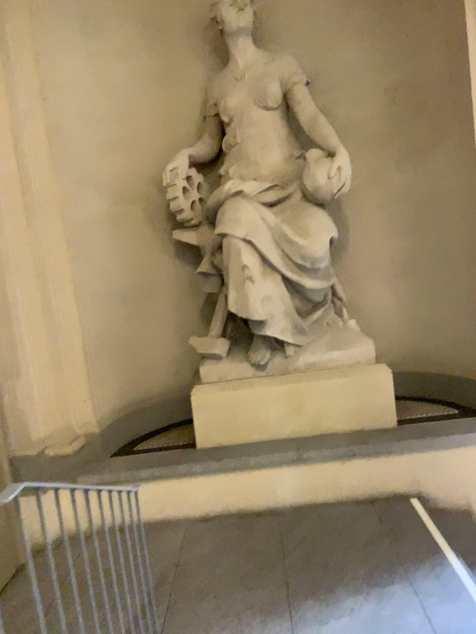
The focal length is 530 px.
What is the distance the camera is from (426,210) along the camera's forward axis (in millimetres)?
4465

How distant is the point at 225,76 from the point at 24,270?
90.6 inches

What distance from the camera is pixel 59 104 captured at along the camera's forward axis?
4148 millimetres

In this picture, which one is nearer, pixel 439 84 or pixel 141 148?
pixel 439 84

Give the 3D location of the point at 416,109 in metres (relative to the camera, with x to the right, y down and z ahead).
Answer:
(1.44, -1.68, 4.31)

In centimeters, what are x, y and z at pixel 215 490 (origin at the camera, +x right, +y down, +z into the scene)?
(-17, 132, 399)

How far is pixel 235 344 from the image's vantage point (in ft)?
14.3

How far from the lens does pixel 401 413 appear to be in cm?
443

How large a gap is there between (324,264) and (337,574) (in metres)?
2.12

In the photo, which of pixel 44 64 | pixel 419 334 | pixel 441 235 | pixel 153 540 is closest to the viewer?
pixel 153 540

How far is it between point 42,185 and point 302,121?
2.07 metres

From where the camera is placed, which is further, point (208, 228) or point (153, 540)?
point (208, 228)

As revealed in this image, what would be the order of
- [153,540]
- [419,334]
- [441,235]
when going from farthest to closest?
[419,334]
[441,235]
[153,540]

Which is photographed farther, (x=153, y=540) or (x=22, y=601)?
(x=153, y=540)

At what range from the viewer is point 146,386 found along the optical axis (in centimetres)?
486

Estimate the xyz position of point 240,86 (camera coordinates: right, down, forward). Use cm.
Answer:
(1, -189, 437)

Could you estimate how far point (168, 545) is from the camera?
370cm

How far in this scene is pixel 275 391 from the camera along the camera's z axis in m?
4.11

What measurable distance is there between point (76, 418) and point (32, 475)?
0.56 m

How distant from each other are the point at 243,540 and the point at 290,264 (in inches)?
78.0

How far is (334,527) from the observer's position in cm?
366

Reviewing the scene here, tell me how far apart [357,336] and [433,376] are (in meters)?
0.95

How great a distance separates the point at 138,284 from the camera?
15.8 ft
